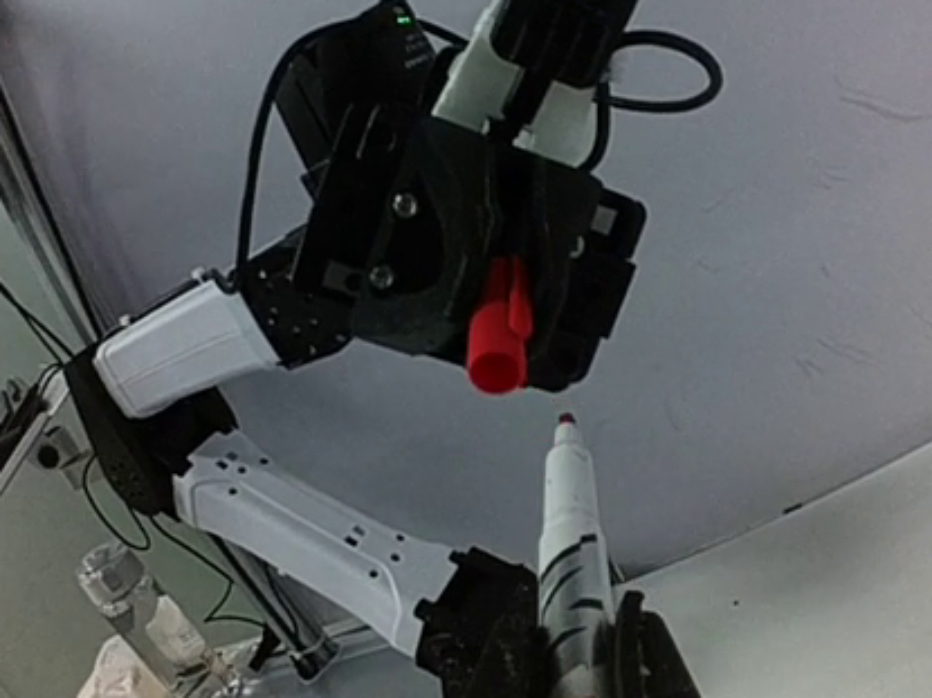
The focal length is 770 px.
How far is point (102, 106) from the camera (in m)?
0.554
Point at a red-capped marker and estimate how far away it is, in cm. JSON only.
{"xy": [497, 337], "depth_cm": 14.7}
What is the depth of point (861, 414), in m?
0.631
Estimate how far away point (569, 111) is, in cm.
23.9
